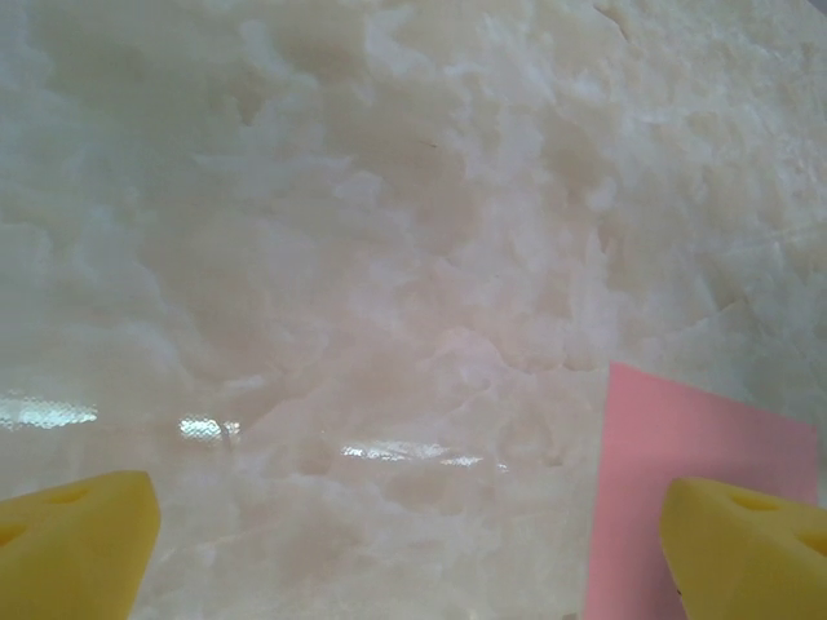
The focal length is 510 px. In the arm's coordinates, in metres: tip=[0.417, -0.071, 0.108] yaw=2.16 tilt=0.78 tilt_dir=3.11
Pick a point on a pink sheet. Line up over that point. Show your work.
Pink sheet: pixel (667, 429)
Spot straight below the gripper: (273, 448)
Gap right in the picture ≈ 0.201 m
Gap up in the picture ≈ 0.000 m
Picture right, in the arm's axes = (cos(yaw), sin(yaw)) = (cos(2.16), sin(2.16)) = (-0.556, 0.831)
Picture up, in the arm's axes = (-sin(yaw), cos(yaw)) = (-0.831, -0.556)
Move = gap right × picture right + gap up × picture up = 0.201 × (-0.556, 0.831) + 0.000 × (-0.831, -0.556) = (-0.112, 0.167) m
New position = tip + move = (0.417, -0.071) + (-0.112, 0.167) = (0.305, 0.096) m
Length of the move = √((-0.112)² + 0.167²) = 0.201 m
Lined up already (within 0.02 m)? 0.201 ≥ 0.02, so no
